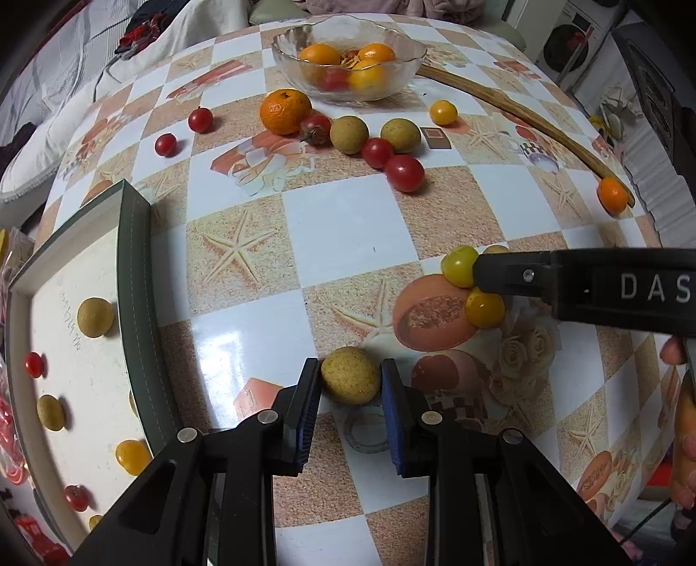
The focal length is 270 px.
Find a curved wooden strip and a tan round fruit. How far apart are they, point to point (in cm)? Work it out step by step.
Curved wooden strip: pixel (522, 117), depth: about 18.8 cm
Tan round fruit: pixel (350, 383), depth: about 10.5 cm
Gap in the image plane: about 28.4 cm
Depth gap = 18.8 - 10.5 = 8.3 cm
Total distance = sqrt(gap in the image plane^2 + depth gap^2) = sqrt(28.4^2 + 8.3^2) = 29.6 cm
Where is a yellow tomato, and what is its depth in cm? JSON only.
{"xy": [443, 112], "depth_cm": 16.3}
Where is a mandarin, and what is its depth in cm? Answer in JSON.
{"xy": [285, 110], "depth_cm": 14.3}
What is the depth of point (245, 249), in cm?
14.2
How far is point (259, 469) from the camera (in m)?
0.056
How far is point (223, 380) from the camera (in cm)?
12.4
